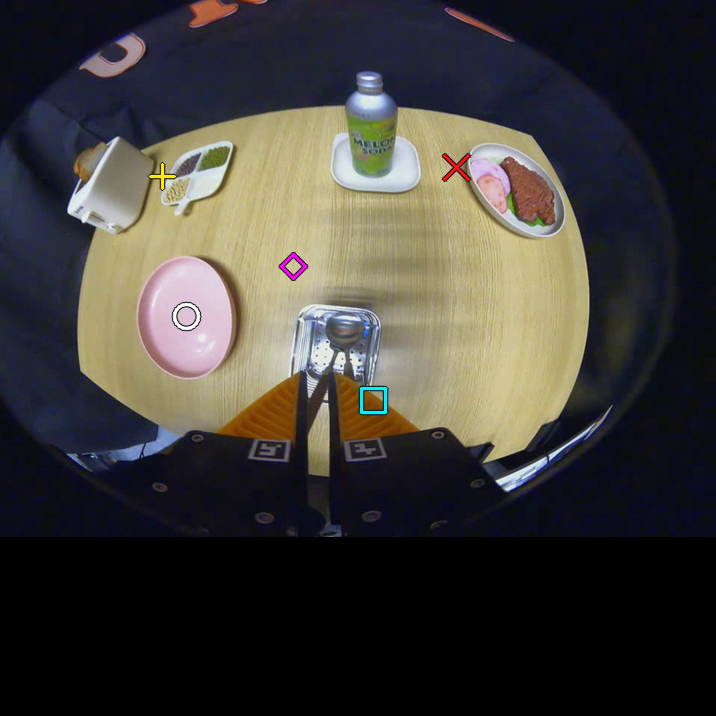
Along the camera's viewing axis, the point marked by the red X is fourteen inches out.
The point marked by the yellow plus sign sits fifteen inches from the camera.
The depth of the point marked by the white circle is twelve inches.
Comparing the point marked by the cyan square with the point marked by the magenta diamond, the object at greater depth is the point marked by the magenta diamond.
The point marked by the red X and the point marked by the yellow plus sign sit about twenty-four inches from each other.
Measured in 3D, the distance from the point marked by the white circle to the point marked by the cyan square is thirteen inches.
